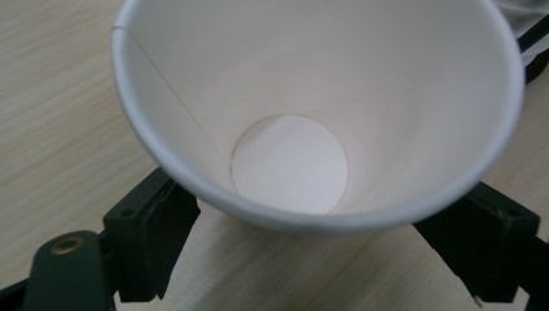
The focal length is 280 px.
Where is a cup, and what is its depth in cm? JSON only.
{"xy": [311, 110], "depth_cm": 13.3}
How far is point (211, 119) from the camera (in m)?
0.10
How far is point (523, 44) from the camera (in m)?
0.13
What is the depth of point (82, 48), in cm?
16.9
